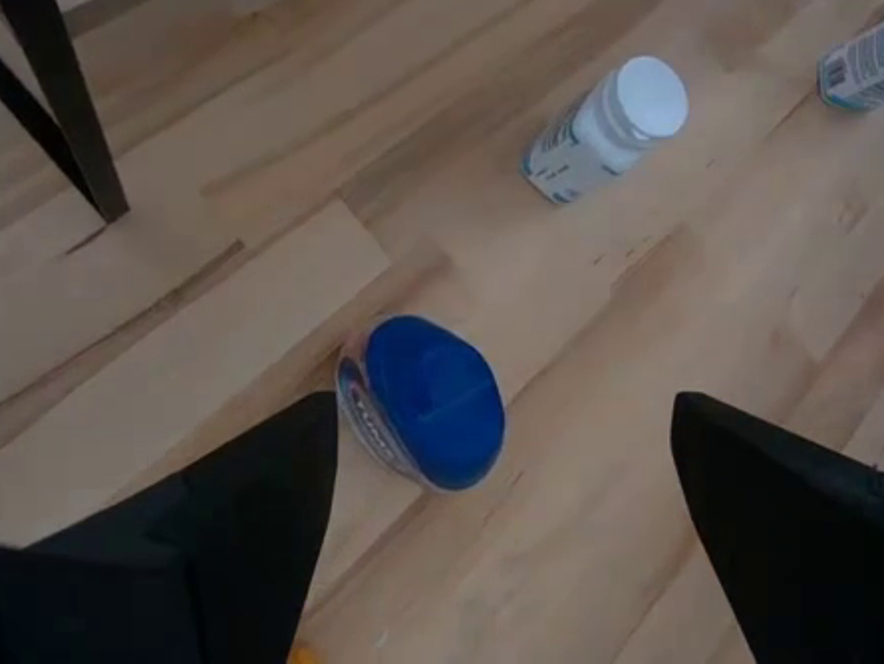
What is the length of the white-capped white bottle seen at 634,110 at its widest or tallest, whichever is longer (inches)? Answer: 3.6 inches
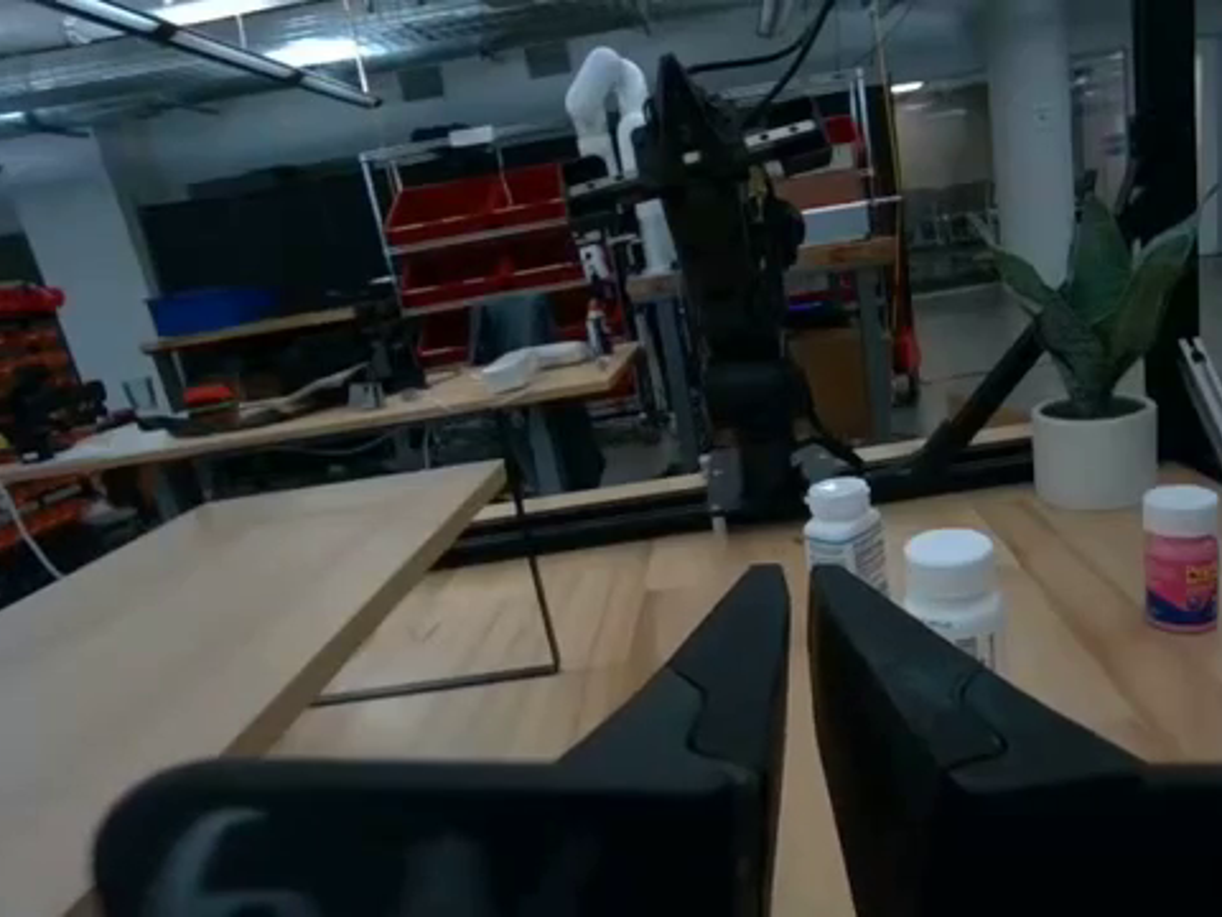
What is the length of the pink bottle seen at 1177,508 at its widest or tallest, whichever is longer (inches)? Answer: 3.2 inches
